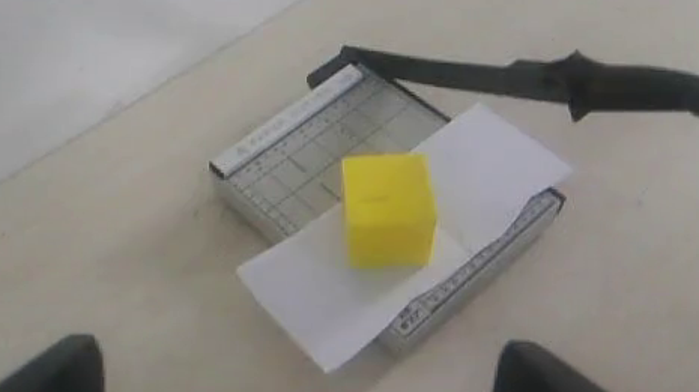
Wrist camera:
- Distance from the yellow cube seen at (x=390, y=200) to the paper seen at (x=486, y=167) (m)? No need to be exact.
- 0.13 m
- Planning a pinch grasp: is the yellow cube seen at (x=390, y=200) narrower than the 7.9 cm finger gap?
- Yes
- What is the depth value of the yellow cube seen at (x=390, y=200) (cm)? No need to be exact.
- 51 cm
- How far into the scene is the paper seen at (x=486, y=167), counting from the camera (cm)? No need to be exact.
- 59 cm
